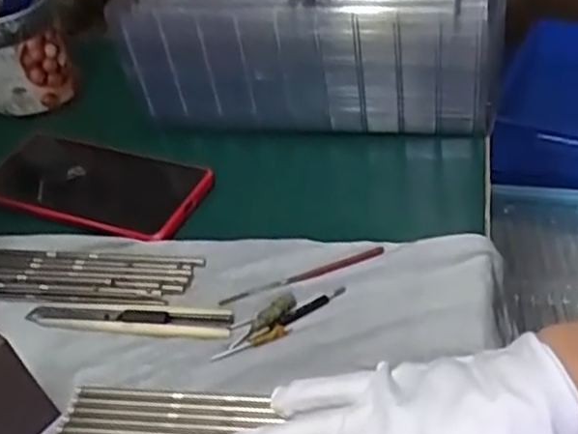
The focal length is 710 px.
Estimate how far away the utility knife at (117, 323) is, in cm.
42.9
